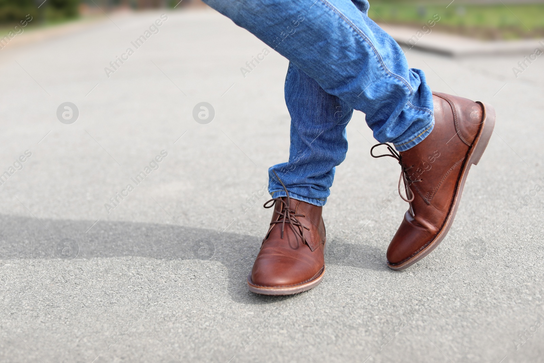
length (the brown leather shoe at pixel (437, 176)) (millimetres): 275
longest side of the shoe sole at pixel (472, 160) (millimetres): 279
